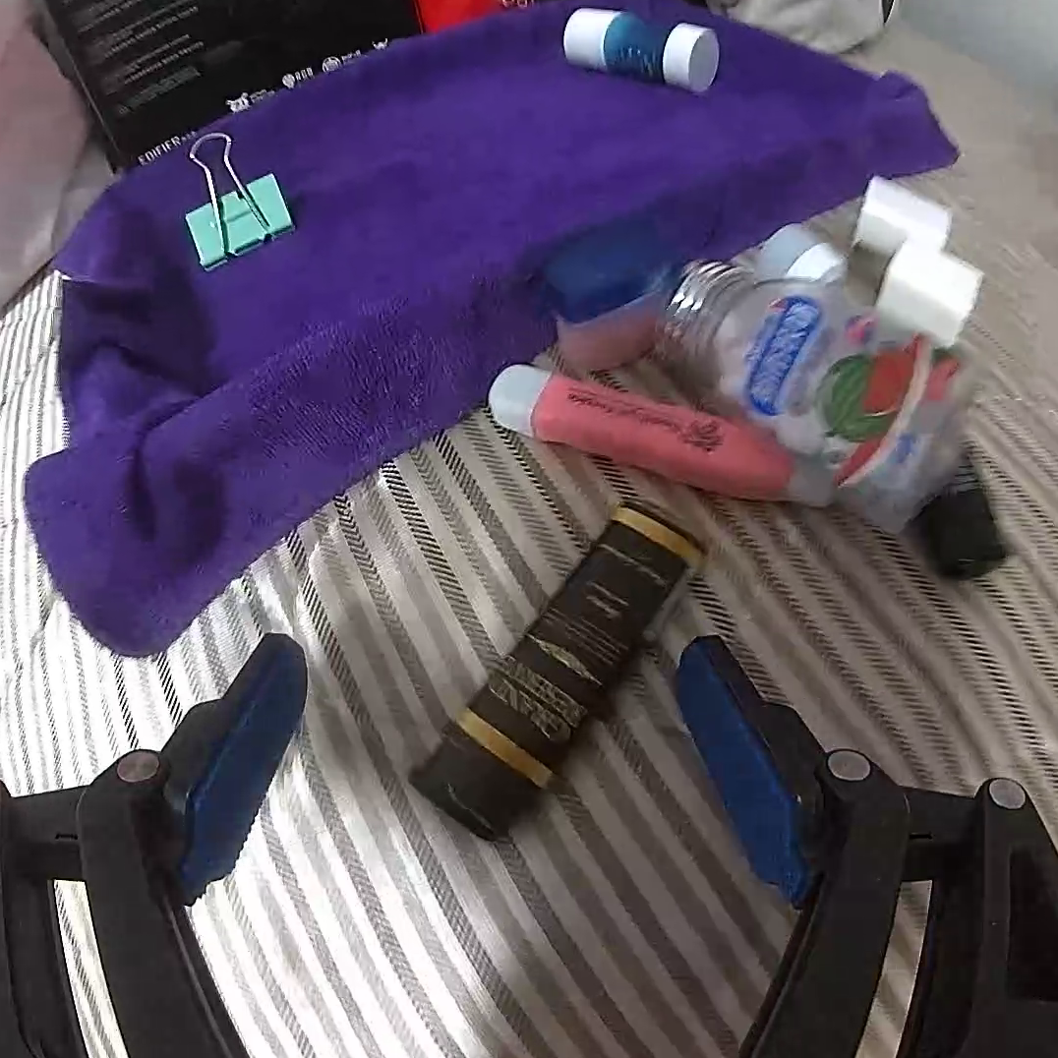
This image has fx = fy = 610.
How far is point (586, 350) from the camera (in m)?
0.16
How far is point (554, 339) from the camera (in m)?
0.17
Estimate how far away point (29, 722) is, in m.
0.13
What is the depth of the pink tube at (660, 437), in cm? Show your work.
True size ≈ 1.8 cm
Edges: (651, 474), (670, 404)
Apparent size = √((670 − 651)² + (474 − 404)²) = 73 px
Depth = focal length × true size / apparent size = 610 × 1.8 / 73 = 15.0 cm
